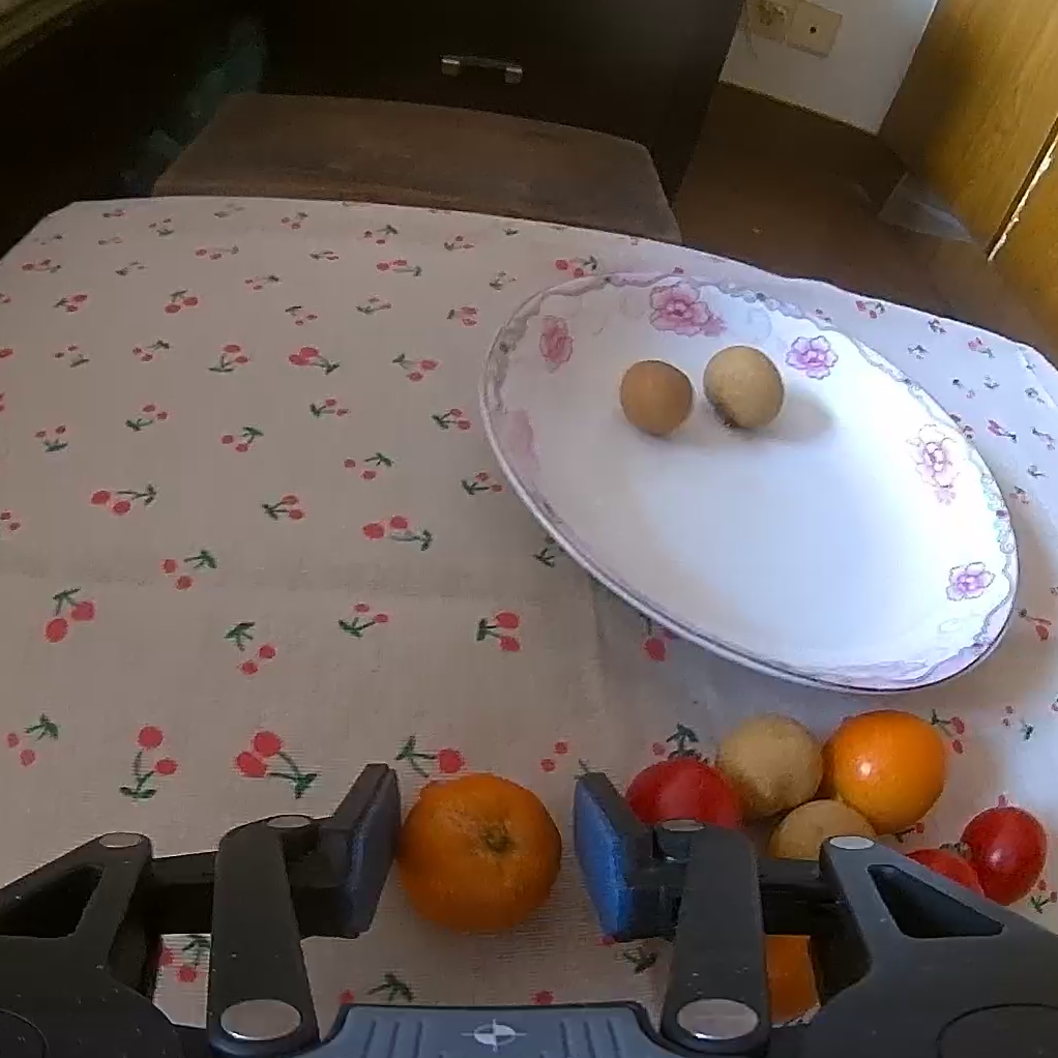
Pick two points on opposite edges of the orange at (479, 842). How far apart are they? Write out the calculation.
Real size ≈ 3.1 cm
Edge pixels: (479, 773), (479, 935)
Size in the image = 935 - 773 = 162 px
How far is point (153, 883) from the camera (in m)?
0.089
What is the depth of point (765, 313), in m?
0.283
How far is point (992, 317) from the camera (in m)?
0.873
